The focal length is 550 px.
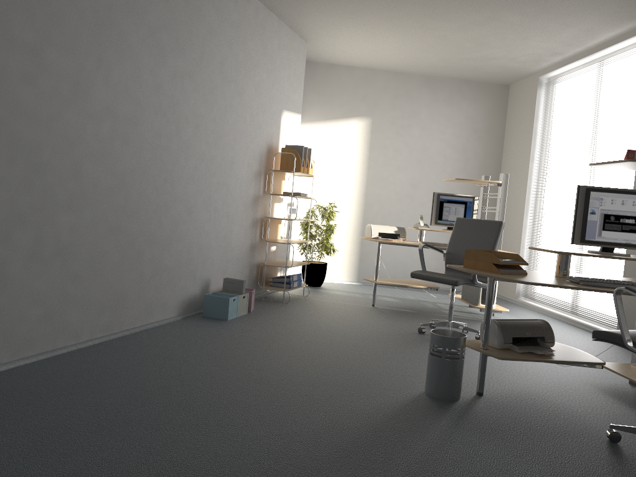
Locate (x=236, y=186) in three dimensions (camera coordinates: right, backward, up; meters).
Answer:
(-0.79, -5.34, 0.50)

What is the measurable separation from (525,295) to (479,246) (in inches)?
101

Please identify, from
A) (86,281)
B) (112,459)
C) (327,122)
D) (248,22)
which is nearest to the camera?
(112,459)

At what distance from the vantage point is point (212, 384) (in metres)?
3.07

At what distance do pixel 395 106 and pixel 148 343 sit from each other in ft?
17.0

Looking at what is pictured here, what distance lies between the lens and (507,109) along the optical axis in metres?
7.85

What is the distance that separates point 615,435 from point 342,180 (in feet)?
17.6

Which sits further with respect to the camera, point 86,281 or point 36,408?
point 86,281

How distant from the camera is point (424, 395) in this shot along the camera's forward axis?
319 centimetres

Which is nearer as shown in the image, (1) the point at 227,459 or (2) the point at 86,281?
(1) the point at 227,459

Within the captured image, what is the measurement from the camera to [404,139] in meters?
7.71

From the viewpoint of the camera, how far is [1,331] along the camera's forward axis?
9.84 ft

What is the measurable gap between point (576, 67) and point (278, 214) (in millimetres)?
3909

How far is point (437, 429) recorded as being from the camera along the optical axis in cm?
269

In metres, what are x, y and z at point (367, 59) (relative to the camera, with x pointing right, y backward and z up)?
(0.64, -7.17, 2.32)

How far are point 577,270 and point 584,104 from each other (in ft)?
6.11

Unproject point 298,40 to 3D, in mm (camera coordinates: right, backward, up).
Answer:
(-227, -6402, 2307)

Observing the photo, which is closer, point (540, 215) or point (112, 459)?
point (112, 459)

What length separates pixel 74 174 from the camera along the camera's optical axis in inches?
133

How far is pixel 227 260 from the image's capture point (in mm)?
5323

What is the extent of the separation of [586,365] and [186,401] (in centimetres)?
225

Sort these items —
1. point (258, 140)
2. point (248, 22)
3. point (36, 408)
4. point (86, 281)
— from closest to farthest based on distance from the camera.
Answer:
point (36, 408), point (86, 281), point (248, 22), point (258, 140)

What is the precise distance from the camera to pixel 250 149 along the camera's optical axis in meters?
5.55
